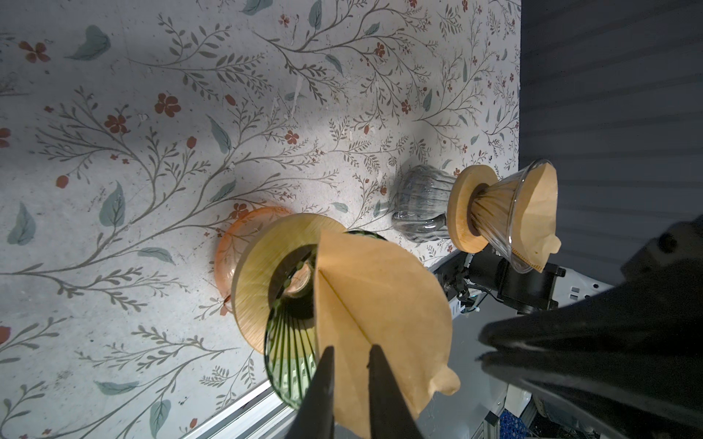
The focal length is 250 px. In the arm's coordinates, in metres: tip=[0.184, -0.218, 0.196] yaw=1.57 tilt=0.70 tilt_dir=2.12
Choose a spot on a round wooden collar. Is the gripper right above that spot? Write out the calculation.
Round wooden collar: at (258, 266)
Spot straight below the gripper: (273, 288)
Gap right in the picture ≈ -0.008 m
Gap up in the picture ≈ 0.015 m
Picture right, in the arm's axes = (cos(yaw), sin(yaw)) = (cos(1.57), sin(1.57)) = (0.001, 1.000)
Picture up, in the arm's axes = (-sin(yaw), cos(yaw)) = (-1.000, 0.001)
Move = gap right × picture right + gap up × picture up = -0.008 × (0.001, 1.000) + 0.015 × (-1.000, 0.001) = (-0.015, -0.008) m
New position = tip + move = (0.184, -0.218) + (-0.015, -0.008) = (0.169, -0.226) m
Distance to move = √((-0.015)² + (-0.008)²) = 0.017 m
Lined up (within 0.02 m)? 0.017 < 0.02, so yes
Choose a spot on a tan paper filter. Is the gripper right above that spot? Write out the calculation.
Tan paper filter: at (540, 205)
Spot straight below the gripper: (273, 288)
Gap right in the picture ≈ 0.242 m
Gap up in the picture ≈ 0.045 m
Picture right, in the arm's axes = (cos(yaw), sin(yaw)) = (cos(1.57), sin(1.57)) = (0.001, 1.000)
Picture up, in the arm's axes = (-sin(yaw), cos(yaw)) = (-1.000, 0.001)
Move = gap right × picture right + gap up × picture up = 0.242 × (0.001, 1.000) + 0.045 × (-1.000, 0.001) = (-0.045, 0.242) m
New position = tip + move = (0.184, -0.218) + (-0.045, 0.242) = (0.139, 0.024) m
Distance to move = √((-0.045)² + 0.242²) = 0.246 m
Lined up (within 0.02 m)? 0.246 ≥ 0.02, so no
